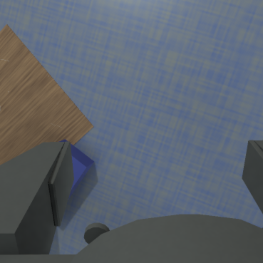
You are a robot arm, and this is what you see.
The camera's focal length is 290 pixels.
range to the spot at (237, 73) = 37.8 centimeters
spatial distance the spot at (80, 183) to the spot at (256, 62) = 29.8 centimeters
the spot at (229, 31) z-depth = 37.3 centimeters
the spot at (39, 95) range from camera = 44.1 centimeters
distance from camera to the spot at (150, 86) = 40.4 centimeters
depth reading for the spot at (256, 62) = 37.2 centimeters
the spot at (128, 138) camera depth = 42.2 centimeters
